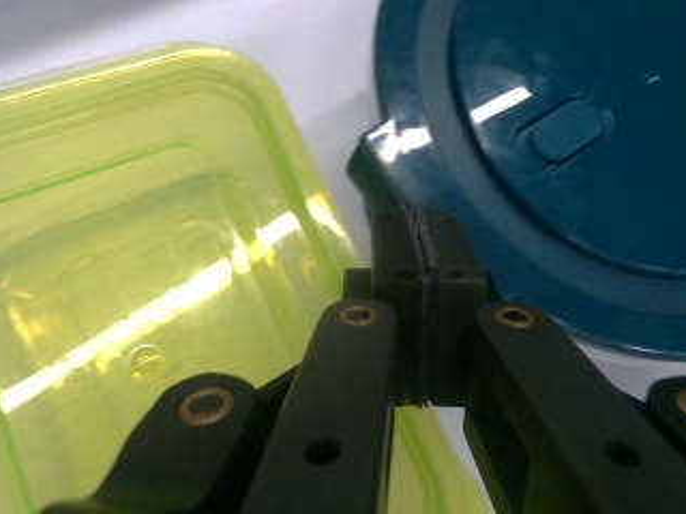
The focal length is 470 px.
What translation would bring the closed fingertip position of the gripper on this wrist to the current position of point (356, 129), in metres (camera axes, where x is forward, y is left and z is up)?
(0.078, 0.007, 0.046)

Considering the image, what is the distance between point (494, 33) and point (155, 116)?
0.123 meters

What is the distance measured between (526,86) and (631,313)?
0.061 meters

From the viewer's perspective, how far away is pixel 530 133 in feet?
0.360

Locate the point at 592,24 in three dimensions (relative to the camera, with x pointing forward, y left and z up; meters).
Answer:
(0.121, -0.068, 0.063)

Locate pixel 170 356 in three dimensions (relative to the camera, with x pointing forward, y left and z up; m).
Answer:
(0.155, 0.055, -0.032)

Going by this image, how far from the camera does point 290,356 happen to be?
159 millimetres

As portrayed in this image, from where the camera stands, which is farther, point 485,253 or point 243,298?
point 243,298

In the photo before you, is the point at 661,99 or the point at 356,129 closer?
the point at 661,99

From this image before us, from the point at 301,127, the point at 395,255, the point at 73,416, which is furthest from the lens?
the point at 301,127

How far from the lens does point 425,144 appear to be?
11.0cm

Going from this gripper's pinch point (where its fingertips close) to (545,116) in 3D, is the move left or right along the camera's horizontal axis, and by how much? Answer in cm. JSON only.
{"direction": "right", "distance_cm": 3.7}

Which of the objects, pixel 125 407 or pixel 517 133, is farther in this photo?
pixel 125 407

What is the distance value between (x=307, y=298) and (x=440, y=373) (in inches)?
3.47

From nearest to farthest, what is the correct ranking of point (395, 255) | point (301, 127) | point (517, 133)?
point (395, 255), point (517, 133), point (301, 127)

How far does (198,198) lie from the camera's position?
0.170m

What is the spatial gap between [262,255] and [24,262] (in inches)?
2.97

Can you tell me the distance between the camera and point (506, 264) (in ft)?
0.303

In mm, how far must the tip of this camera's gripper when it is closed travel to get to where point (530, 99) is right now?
49

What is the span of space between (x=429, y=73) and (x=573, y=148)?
0.040 m

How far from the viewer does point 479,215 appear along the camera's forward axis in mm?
102

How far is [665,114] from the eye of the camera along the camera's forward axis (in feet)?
0.381

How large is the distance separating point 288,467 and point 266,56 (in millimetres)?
175

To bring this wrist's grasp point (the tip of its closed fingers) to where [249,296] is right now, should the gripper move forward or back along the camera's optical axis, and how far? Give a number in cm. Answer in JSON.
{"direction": "forward", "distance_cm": 5.6}

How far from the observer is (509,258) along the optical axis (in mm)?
93

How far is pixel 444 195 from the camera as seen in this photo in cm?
9.7

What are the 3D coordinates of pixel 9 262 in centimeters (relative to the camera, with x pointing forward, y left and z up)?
(15.8, 10.7, -0.2)
